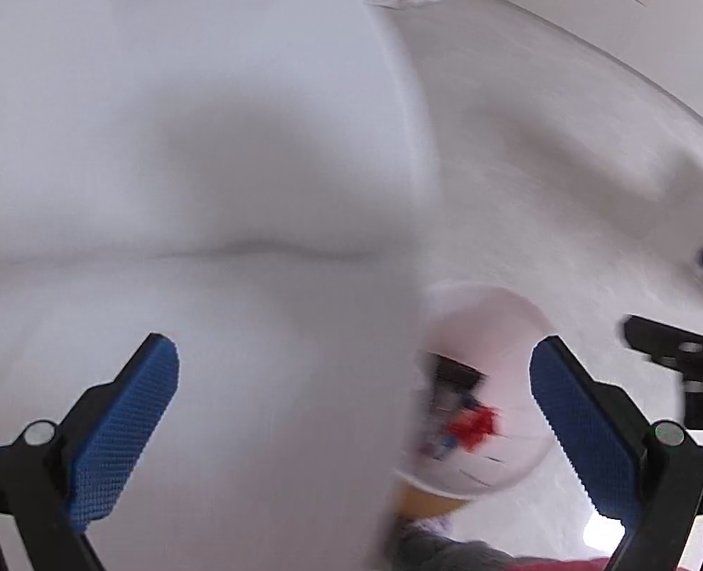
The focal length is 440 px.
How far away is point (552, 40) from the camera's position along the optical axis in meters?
1.45

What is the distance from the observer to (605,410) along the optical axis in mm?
77

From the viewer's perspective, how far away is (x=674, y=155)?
51.40 inches

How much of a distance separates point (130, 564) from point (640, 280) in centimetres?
136.4

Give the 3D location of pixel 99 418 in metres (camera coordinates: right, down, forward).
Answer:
(-0.050, 0.028, 0.075)

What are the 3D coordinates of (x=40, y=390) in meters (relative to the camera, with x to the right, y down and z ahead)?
(-0.188, 0.071, 0.214)

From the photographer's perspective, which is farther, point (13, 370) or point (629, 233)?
point (629, 233)

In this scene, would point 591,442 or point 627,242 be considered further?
point 627,242

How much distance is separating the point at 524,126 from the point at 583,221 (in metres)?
0.36

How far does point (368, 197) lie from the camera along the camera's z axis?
0.28 metres

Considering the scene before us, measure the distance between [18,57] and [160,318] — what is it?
335mm

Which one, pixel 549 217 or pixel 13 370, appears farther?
pixel 549 217

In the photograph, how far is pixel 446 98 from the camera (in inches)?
50.25

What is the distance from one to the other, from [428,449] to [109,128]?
1.852 feet

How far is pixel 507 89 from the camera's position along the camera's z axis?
131.6cm

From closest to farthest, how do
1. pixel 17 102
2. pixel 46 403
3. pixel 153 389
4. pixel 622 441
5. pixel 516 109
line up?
pixel 622 441, pixel 153 389, pixel 46 403, pixel 17 102, pixel 516 109

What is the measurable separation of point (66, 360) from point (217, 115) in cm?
19.7

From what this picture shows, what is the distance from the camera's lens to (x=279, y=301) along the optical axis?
0.813ft

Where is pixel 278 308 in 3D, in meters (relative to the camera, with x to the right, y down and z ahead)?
(-0.041, 0.013, 0.246)

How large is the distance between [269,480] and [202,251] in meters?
0.14

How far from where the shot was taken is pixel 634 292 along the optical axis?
1.10m

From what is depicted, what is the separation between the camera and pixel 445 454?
0.60 metres

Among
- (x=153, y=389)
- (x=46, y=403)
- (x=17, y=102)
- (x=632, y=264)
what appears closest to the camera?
(x=153, y=389)
